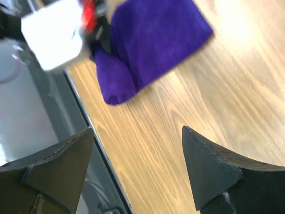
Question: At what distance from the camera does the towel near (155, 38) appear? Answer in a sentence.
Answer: Along the camera's viewing axis, the towel near (155, 38) is 28.8 centimetres out.

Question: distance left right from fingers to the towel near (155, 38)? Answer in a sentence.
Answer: The arm's lateral step to align the jaws with the towel near (155, 38) is 2.7 centimetres to the right.

